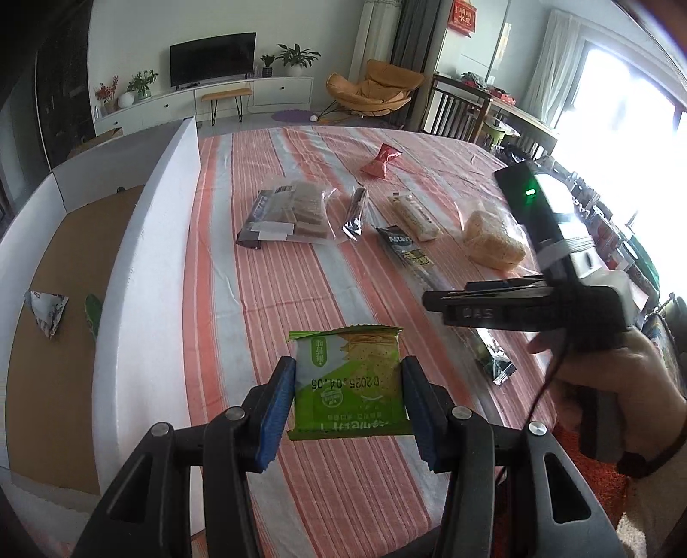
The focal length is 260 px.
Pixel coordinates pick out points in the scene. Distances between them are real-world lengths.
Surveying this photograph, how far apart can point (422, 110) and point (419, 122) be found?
0.442 ft

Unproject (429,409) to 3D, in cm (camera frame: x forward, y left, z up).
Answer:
(7.7, -2.6, -3.7)

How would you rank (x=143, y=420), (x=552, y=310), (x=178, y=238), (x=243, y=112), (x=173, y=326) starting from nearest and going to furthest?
(x=143, y=420) → (x=552, y=310) → (x=173, y=326) → (x=178, y=238) → (x=243, y=112)

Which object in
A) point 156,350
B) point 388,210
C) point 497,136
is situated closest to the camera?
point 156,350

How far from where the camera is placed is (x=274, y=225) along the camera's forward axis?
259 mm

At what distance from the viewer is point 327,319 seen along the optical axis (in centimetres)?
22.8

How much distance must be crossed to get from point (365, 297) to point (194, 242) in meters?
0.199

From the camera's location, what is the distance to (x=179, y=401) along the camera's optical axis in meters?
0.144

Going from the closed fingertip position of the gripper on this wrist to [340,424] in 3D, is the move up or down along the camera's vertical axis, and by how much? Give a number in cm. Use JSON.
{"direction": "down", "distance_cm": 1.8}

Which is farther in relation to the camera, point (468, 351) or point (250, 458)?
point (468, 351)

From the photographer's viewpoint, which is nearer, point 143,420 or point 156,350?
point 143,420

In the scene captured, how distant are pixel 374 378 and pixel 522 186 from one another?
0.132 metres

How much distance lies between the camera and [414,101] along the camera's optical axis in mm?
2047

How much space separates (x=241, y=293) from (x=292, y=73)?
9.215 ft

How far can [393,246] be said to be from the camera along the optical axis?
11.14 inches

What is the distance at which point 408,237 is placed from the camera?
0.302m

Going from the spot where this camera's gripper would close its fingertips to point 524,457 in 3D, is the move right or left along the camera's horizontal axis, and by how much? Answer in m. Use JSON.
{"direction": "right", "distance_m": 0.051}

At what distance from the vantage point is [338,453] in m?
0.160

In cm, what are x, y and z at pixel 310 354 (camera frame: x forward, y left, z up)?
(11.6, 1.6, -2.7)

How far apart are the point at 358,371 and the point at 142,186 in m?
0.452

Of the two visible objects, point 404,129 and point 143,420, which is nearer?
point 143,420

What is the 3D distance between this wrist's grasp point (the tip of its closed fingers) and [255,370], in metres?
0.094

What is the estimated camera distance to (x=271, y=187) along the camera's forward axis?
0.343 meters

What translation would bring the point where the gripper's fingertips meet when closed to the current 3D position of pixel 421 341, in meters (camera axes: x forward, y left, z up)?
(0.097, -0.067, -0.007)

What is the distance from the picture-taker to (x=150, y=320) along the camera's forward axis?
128 mm

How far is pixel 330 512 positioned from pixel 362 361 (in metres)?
0.120

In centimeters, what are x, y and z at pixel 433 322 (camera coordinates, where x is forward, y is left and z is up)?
(24.2, -8.2, -2.6)
